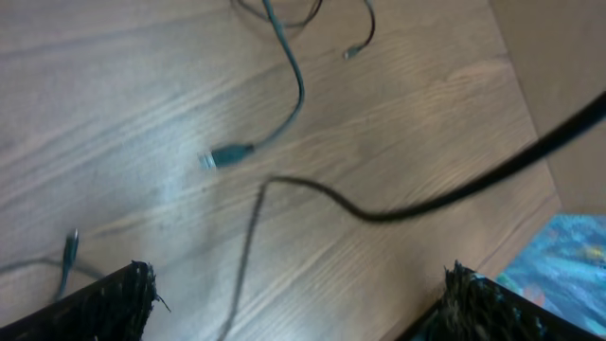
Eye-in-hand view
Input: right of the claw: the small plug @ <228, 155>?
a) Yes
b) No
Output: b) No
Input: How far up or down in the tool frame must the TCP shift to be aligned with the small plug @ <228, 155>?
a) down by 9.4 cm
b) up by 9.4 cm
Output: a) down by 9.4 cm
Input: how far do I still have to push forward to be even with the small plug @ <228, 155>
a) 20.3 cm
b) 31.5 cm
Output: b) 31.5 cm
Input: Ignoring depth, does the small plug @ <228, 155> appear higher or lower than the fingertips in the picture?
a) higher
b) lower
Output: a) higher
